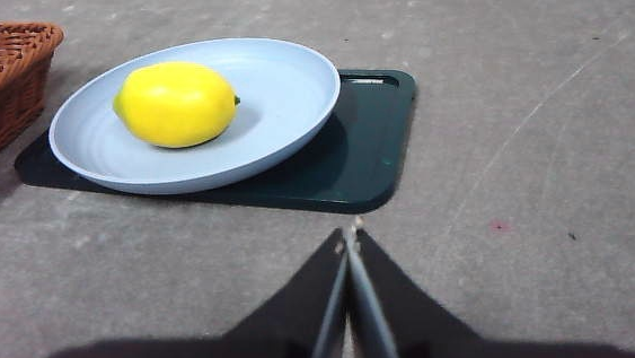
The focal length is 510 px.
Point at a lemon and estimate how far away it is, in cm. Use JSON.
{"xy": [175, 104], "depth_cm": 31.6}
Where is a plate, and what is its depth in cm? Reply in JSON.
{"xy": [285, 83], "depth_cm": 40.0}
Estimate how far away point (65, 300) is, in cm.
26.2
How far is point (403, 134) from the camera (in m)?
0.344
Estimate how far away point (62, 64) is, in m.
0.500
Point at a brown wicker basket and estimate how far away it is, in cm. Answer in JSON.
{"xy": [15, 81], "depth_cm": 35.6}
